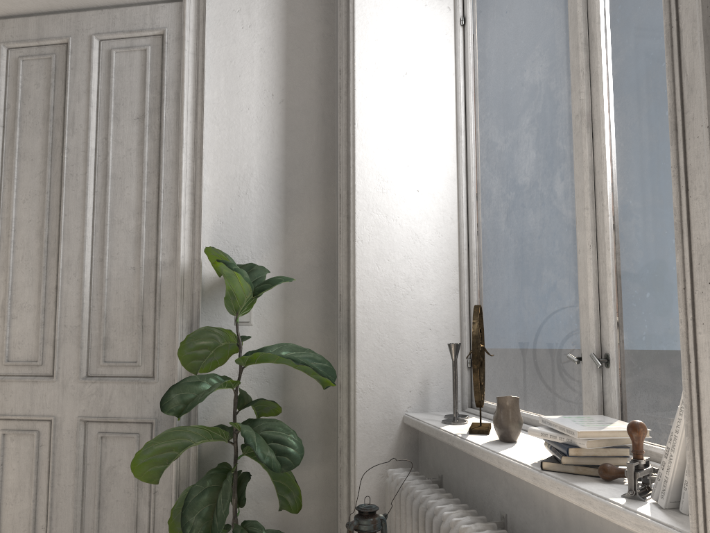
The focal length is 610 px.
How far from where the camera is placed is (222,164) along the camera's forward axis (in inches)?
110

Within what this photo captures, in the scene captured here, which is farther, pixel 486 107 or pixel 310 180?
pixel 310 180

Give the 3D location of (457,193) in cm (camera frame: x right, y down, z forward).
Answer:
(44, -34, 267)

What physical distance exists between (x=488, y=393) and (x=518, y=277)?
1.69ft

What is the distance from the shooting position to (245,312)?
242 centimetres

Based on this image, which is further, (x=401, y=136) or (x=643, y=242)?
(x=401, y=136)

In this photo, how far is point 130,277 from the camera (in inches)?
110

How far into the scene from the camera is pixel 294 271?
2.84 m

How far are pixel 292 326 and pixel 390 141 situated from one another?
0.94m

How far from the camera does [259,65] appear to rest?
9.48 feet

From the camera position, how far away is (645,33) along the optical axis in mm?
1596

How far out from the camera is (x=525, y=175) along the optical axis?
2195mm

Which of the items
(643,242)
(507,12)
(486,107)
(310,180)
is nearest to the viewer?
(643,242)

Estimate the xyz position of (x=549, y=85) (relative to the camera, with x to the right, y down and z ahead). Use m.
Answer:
(0.65, -0.62, 2.05)

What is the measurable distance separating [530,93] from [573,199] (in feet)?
1.62

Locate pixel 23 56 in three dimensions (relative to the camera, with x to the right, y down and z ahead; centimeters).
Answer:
(-161, -104, 298)

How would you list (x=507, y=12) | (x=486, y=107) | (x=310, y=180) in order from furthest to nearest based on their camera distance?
(x=310, y=180) > (x=486, y=107) > (x=507, y=12)

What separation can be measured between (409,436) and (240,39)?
1954 mm

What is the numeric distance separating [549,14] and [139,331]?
208cm

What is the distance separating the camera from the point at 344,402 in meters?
2.55

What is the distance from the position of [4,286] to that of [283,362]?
1.50m

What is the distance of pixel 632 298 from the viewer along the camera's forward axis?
163cm

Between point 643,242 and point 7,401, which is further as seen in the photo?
point 7,401
